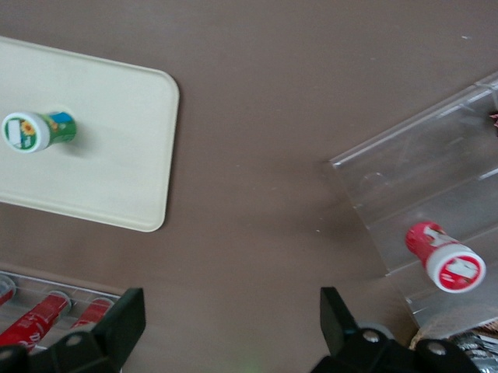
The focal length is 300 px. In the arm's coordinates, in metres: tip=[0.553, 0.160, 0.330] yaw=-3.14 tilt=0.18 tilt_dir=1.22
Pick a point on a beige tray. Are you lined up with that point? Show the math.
Beige tray: pixel (107, 176)
Where the gripper would land: (260, 157)
Gap right in the image ~ -0.257 m
Gap up in the image ~ -0.030 m
Image right, in the arm's axes = (cos(yaw), sin(yaw)) = (cos(-3.14), sin(-3.14)) = (-1.000, -0.002)
Image up, in the arm's axes = (-sin(yaw), cos(yaw)) = (0.002, -1.000)
Move = gap right * image right + gap up * image up = -0.257 * (-1.000, -0.002) + (-0.030) * (0.002, -1.000) = (0.257, 0.031) m
Target = tip + move = (0.553, 0.160) + (0.257, 0.031) = (0.810, 0.191) m
Length of the move = sqrt(0.257**2 + 0.031**2) = 0.259 m
Lined up (within 0.02 m)? 0.259 >= 0.02, so no
